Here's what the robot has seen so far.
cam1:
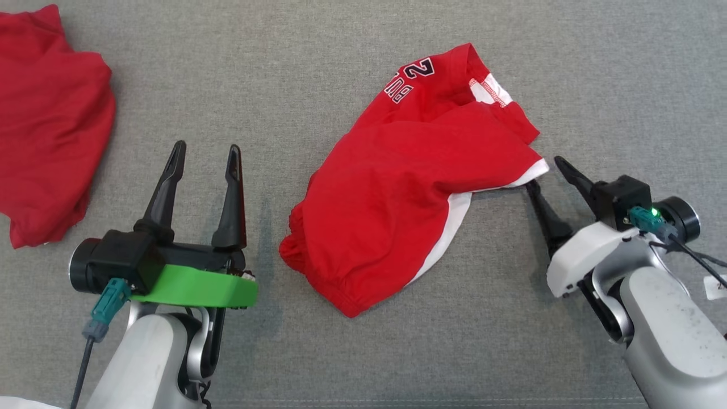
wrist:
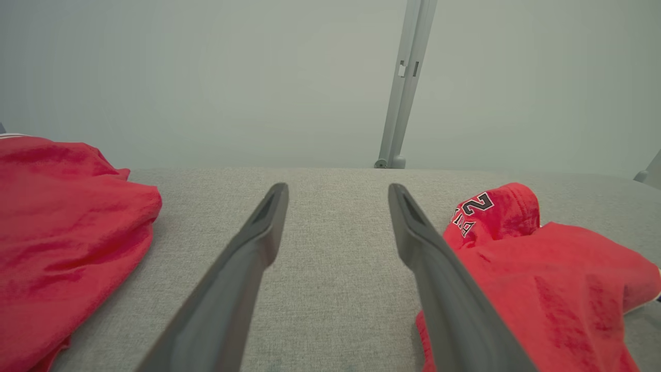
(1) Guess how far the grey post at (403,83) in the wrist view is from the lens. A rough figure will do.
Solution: Roughly 630 mm from the viewpoint.
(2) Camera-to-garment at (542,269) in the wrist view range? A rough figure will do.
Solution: Roughly 166 mm.
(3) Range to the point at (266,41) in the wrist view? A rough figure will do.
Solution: Somewhere near 549 mm.
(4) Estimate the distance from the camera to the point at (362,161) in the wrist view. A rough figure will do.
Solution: Depth: 725 mm.
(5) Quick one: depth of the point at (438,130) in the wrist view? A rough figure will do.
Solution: Maybe 711 mm.
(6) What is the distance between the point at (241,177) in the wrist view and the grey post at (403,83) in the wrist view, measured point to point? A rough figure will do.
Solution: Around 475 mm, point to point.
